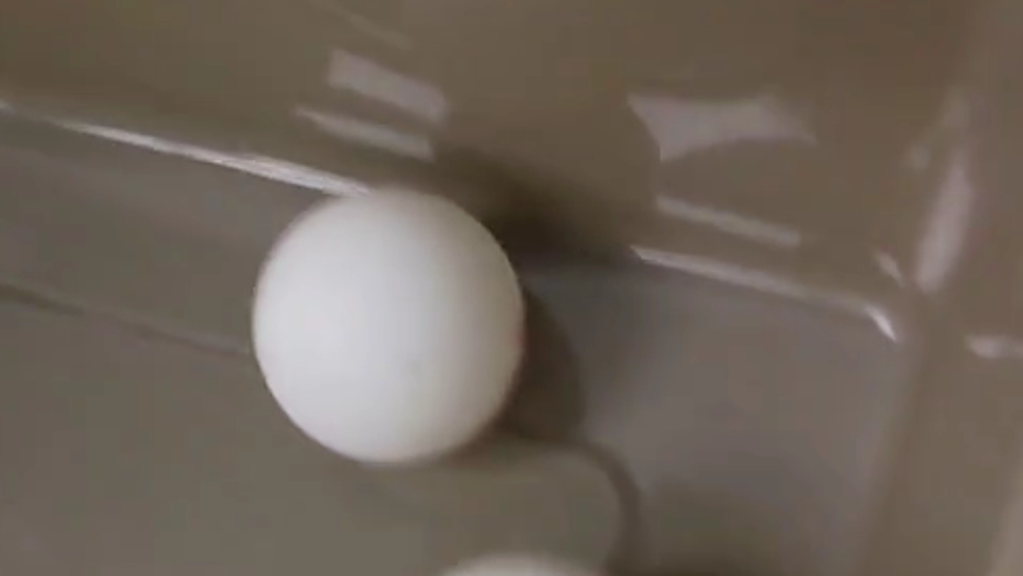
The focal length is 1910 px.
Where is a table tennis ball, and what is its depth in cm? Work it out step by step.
Position in the image: (391, 306)
Edges: (388, 190), (388, 461)
Size in the image = 461 - 190 = 271 px
Physical size ~ 4.1 cm
Distance from the camera = focal length * physical size / size in the image = 1910 * 4.1 / 271 = 28.9 cm
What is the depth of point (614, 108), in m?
0.271
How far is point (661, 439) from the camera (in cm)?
29.4
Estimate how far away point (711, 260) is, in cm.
29.6
